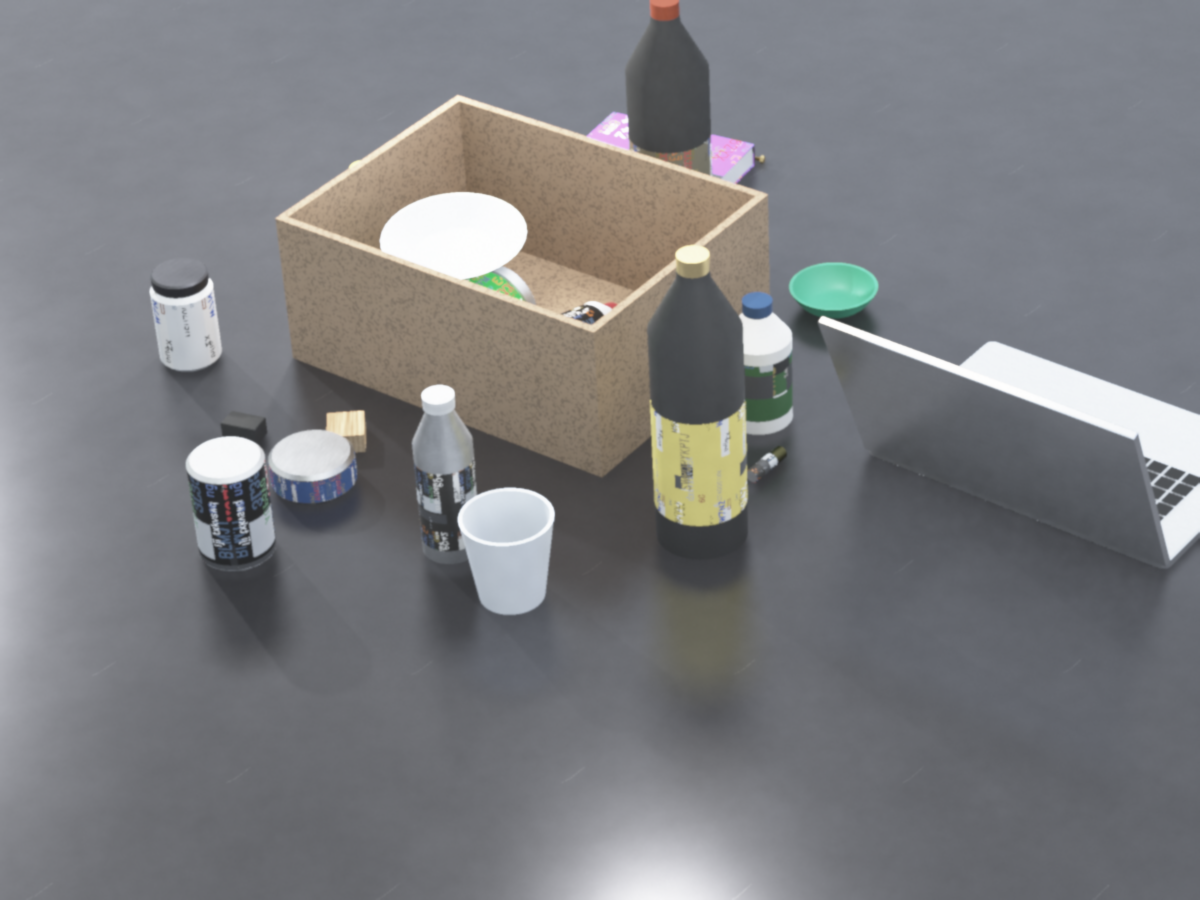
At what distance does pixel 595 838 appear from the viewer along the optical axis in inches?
102.23

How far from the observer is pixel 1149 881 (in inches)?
99.34

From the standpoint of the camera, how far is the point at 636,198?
10.564 feet

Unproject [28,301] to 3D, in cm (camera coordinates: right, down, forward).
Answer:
(-61.9, -16.1, 333.7)

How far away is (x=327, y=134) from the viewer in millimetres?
3608

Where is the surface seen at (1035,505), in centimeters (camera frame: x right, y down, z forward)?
(41.1, 5.2, 290.7)

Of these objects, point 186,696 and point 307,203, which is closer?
point 186,696

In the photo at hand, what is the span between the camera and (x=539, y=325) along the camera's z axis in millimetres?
2964

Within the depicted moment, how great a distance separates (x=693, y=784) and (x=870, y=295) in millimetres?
769

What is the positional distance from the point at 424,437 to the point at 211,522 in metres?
0.221

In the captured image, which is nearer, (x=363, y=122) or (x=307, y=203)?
(x=307, y=203)

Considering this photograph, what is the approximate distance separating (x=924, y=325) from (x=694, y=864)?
84.7cm

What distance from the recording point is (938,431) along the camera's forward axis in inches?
114.26

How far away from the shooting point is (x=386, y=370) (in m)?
3.139

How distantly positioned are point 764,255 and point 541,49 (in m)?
0.712

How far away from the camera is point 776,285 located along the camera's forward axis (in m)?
3.293

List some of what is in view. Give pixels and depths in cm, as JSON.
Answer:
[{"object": "block", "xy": [349, 427], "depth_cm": 307.5}, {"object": "can", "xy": [231, 504], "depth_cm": 287.4}]
